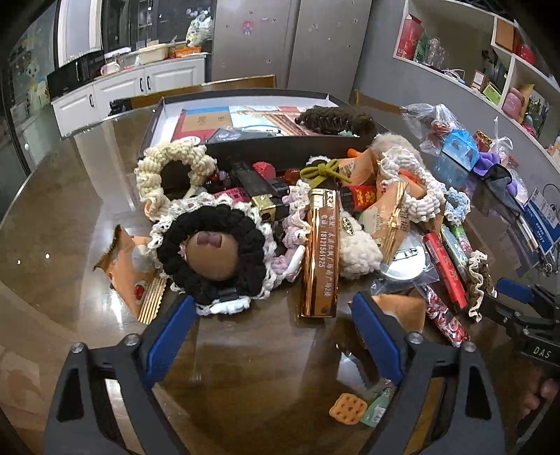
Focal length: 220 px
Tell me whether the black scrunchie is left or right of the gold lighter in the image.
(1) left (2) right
(1)

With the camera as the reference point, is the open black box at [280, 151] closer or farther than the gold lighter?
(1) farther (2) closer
(1)

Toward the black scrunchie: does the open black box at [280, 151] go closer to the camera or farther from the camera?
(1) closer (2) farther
(1)

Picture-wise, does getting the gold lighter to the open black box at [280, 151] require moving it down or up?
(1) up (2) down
(1)

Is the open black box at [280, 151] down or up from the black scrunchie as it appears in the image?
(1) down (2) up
(2)

